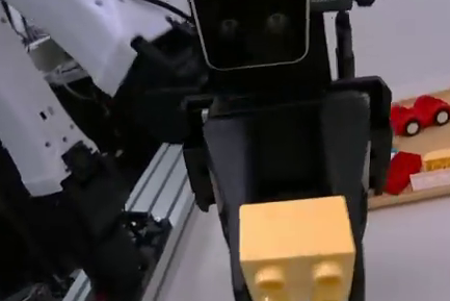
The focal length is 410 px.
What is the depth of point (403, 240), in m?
0.46
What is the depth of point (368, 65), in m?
0.82
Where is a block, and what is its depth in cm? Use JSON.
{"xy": [298, 240], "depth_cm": 11.4}
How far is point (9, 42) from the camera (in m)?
0.35
